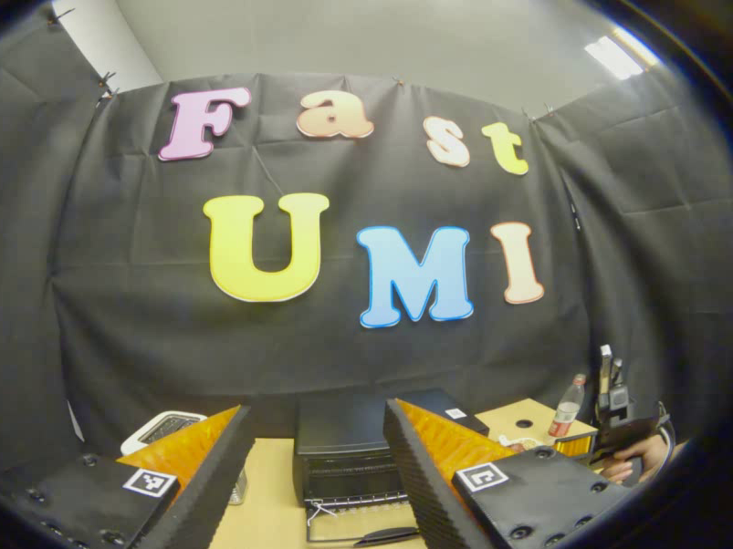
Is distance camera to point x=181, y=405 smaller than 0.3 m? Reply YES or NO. NO
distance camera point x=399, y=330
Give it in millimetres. approx. 821 mm
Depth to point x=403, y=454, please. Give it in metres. approx. 0.103 m
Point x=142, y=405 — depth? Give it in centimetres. approx. 57.0 cm
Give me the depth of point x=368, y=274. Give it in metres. approx. 0.816 m
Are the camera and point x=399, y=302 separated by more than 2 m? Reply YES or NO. NO
